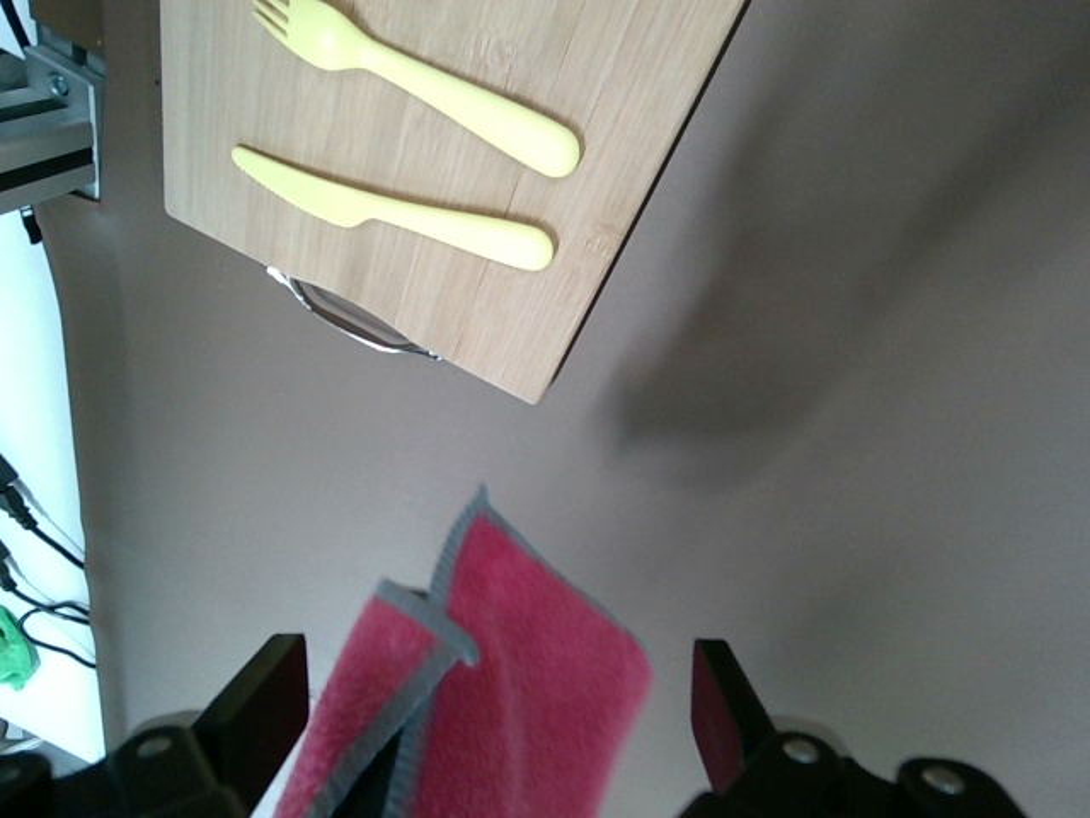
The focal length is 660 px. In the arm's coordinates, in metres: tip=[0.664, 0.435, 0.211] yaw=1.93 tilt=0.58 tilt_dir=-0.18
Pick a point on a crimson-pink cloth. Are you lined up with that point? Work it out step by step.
Crimson-pink cloth: at (520, 737)
Where the gripper would land: (655, 301)
Offset right in the picture ~ 0.005 m (measured in the arm's xy plane; from this camera angle, the point appears left of the landing spot)
Offset up in the picture ~ -0.026 m
Picture right, in the arm's axes = (cos(yaw), sin(yaw)) = (cos(1.93), sin(1.93)) = (-0.352, 0.936)
Picture up, in the arm's axes = (-sin(yaw), cos(yaw)) = (-0.936, -0.352)
Move = offset right * picture right + offset up * picture up = 0.005 * (-0.352, 0.936) + (-0.026) * (-0.936, -0.352) = (0.023, 0.014) m
New position = tip + move = (0.664, 0.435) + (0.023, 0.014) = (0.687, 0.449) m
Length of the move = sqrt(0.023**2 + 0.014**2) = 0.027 m
Lined up (within 0.02 m)? 0.027 >= 0.02, so no
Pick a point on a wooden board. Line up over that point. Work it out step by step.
Wooden board: at (619, 69)
Where the gripper would land: (655, 301)
Offset right in the picture ~ -0.020 m
Offset up in the picture ~ 0.105 m
Picture right, in the arm's axes = (cos(yaw), sin(yaw)) = (cos(1.93), sin(1.93)) = (-0.352, 0.936)
Picture up, in the arm's axes = (-sin(yaw), cos(yaw)) = (-0.936, -0.352)
Move = offset right * picture right + offset up * picture up = -0.020 * (-0.352, 0.936) + 0.105 * (-0.936, -0.352) = (-0.091, -0.056) m
New position = tip + move = (0.664, 0.435) + (-0.091, -0.056) = (0.573, 0.379) m
Length of the move = sqrt((-0.091)**2 + (-0.056)**2) = 0.107 m
Lined up already (within 0.02 m)? 0.107 >= 0.02, so no
